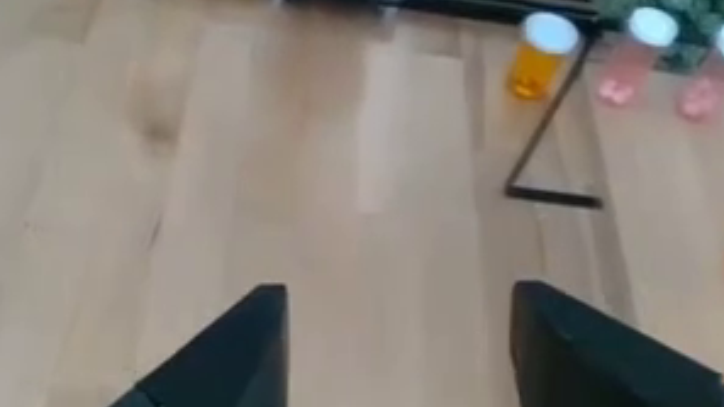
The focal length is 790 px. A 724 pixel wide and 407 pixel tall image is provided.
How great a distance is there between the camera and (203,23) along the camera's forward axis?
69.4cm

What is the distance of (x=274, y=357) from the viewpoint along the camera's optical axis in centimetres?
8.5

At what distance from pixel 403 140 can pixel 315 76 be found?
9.7 cm

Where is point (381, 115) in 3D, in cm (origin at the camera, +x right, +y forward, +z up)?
(1.5, 66.7, 7.5)

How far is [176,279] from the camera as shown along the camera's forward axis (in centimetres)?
53.7

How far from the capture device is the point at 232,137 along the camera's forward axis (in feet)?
2.039

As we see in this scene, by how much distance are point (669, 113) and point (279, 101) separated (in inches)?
11.94

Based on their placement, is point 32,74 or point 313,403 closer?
point 313,403

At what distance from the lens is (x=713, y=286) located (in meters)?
0.433

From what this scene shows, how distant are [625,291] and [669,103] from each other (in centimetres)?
15.5

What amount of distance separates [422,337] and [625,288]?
0.162m

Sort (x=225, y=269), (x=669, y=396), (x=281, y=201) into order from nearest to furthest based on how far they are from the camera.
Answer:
(x=669, y=396), (x=225, y=269), (x=281, y=201)

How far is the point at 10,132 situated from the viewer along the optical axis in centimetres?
58.3

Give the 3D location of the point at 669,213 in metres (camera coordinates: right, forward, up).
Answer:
(0.176, 0.460, -0.005)

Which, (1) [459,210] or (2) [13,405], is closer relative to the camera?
(2) [13,405]

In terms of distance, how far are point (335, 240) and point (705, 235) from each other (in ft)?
0.821

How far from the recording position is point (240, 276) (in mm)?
548

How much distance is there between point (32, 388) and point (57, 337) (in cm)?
3.6

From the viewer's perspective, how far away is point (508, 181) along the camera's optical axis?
640 mm

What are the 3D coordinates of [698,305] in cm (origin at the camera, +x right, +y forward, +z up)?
(17.7, 42.3, -5.4)

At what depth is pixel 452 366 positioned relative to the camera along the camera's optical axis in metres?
0.537

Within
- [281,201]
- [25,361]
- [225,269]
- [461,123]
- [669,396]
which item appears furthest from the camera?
[461,123]

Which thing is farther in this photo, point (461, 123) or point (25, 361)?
point (461, 123)
